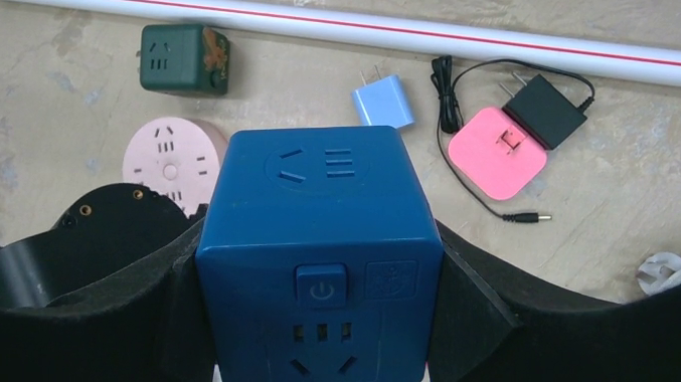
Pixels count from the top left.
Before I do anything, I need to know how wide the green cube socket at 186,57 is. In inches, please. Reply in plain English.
The physical width of the green cube socket at 186,57 comes out to 3.0 inches.
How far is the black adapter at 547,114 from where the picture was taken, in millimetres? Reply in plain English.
Looking through the camera, the black adapter at 547,114 is about 326 millimetres away.
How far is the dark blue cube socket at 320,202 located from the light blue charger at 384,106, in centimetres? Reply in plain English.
The straight-line distance between the dark blue cube socket at 320,202 and the light blue charger at 384,106 is 25.4 centimetres.
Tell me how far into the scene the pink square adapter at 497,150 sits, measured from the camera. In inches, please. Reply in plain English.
Measured from the camera, the pink square adapter at 497,150 is 13.4 inches away.
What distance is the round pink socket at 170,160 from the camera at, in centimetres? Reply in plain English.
The z-distance from the camera to the round pink socket at 170,160 is 38.4 centimetres.
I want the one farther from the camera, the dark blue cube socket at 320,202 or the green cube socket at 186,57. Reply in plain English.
Depth comparison of the dark blue cube socket at 320,202 and the green cube socket at 186,57: the farther is the green cube socket.
